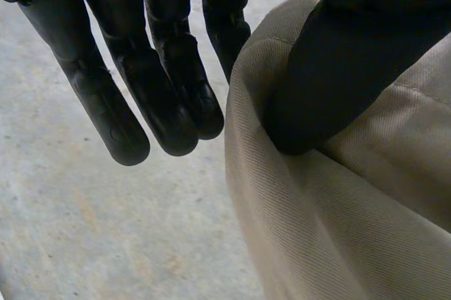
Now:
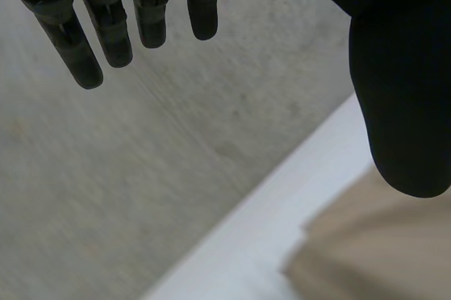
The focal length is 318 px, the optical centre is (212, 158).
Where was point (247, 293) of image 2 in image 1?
out of view
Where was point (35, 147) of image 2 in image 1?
[187, 285]
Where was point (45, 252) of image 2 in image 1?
out of view
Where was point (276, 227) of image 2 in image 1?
out of view
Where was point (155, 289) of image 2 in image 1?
out of view
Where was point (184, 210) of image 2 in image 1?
out of view
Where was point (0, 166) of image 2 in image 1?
[154, 298]
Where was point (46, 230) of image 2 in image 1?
out of view
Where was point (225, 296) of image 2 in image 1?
out of view
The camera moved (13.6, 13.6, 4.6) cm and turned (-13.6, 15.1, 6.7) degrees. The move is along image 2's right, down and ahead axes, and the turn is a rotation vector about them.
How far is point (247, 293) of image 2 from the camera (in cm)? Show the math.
Same point in image 1: out of view, so can't triangulate
Depth ≈ 44.0 cm
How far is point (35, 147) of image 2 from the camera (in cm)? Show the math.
Same point in image 1: (187, 285)
Lens distortion: small
Corrected for the turn = (187, 285) rotated by (13.6, -15.1, -6.7) degrees = (114, 214)
Disparity in x = 114 - 35 = 79 px
Pixels from centre = 114 - 212 = -98 px
Depth = (focal length · move right - pixels from centre · move ahead) / disparity = (318 · 13.6 - (-98) · 4.6) / 79 = (4324.8 - (-450.8)) / 79 = 4775.6 / 79 = 60.5 cm
